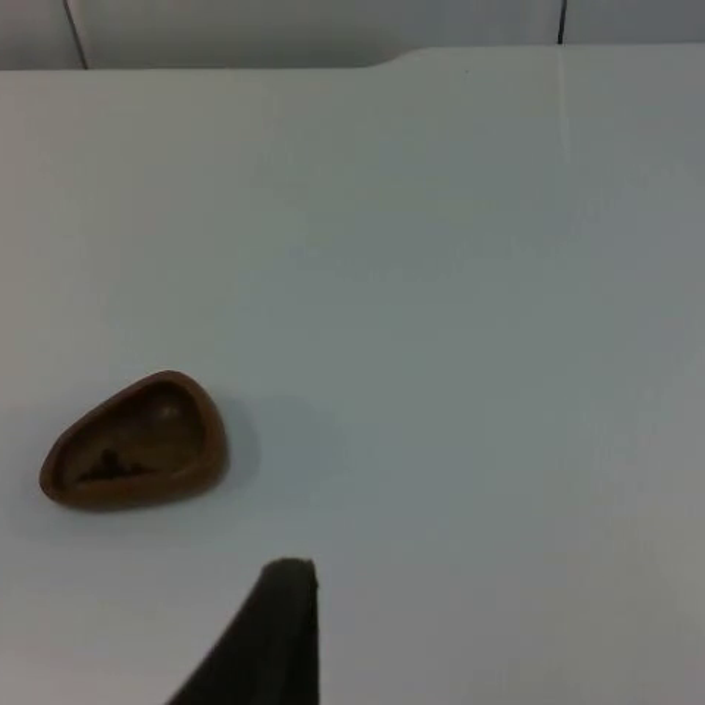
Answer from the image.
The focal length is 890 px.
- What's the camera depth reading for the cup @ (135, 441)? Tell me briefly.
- The cup @ (135, 441) sits about 18.8 inches away.
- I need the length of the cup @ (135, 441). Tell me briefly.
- My estimate is 3.7 inches.
